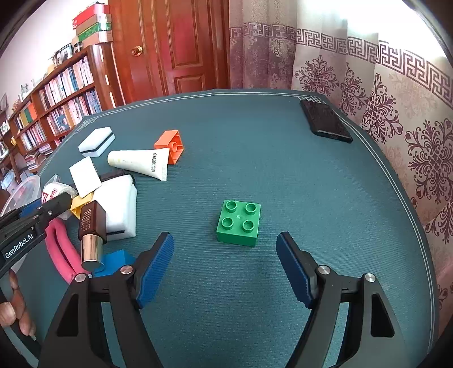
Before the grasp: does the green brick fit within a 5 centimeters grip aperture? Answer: Yep.
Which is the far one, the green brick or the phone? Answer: phone
